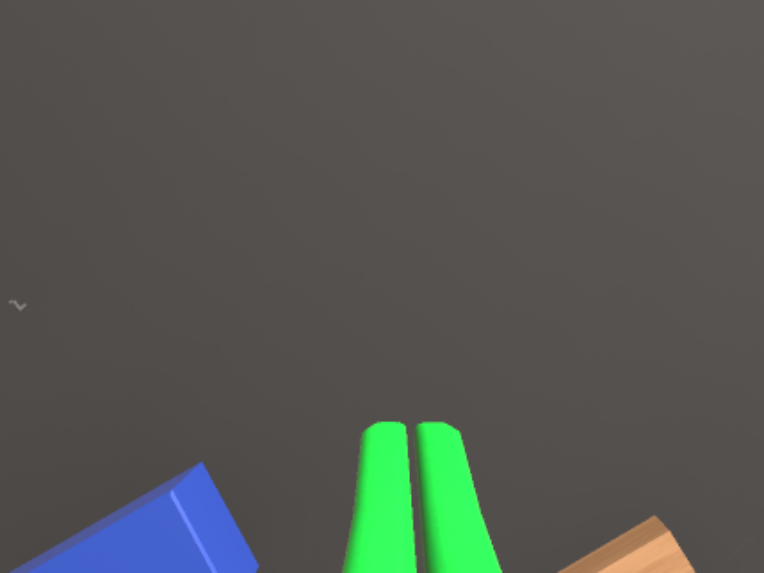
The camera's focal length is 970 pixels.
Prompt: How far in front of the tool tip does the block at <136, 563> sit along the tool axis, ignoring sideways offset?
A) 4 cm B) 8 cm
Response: A)

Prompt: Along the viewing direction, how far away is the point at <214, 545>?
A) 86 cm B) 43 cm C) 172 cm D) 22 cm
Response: D)

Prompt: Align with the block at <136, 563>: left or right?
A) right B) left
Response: B)

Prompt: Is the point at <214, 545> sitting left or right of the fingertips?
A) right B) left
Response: B)

